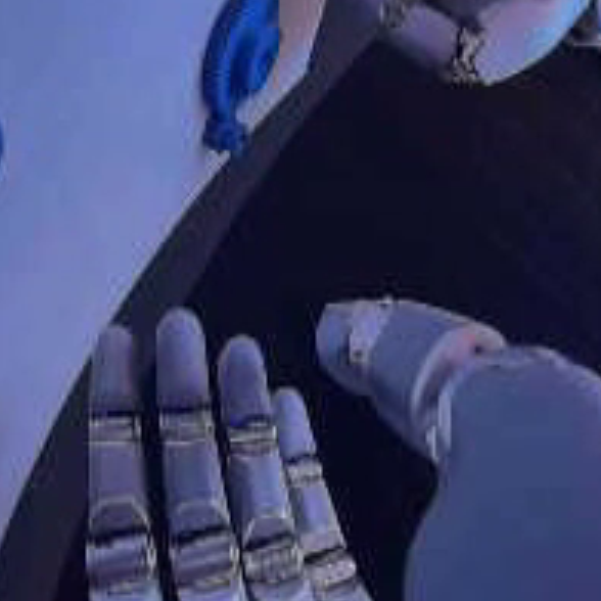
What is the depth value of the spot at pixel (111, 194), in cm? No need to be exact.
18cm
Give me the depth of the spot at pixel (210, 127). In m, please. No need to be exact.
0.24m
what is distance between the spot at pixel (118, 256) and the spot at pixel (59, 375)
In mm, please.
53mm
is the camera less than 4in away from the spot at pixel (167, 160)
no
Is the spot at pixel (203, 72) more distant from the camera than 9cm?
yes
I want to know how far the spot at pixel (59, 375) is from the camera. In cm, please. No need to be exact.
18cm
